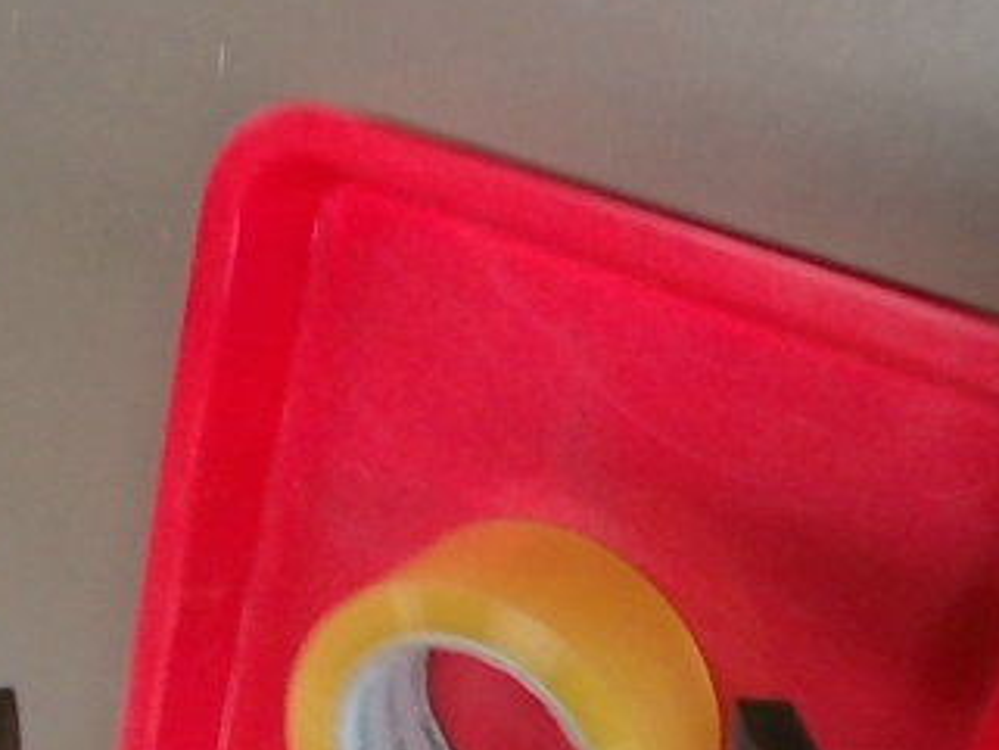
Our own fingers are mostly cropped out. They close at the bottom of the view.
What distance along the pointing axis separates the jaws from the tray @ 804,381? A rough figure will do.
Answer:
Around 14cm to go.
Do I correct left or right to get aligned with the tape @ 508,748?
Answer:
I'm going with right.
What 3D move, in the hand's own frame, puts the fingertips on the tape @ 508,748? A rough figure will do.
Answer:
Go 3cm to the right, 10cm down and 19cm forward.
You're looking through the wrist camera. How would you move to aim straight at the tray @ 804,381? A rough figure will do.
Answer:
Roughly 10cm to the right and 2cm up.
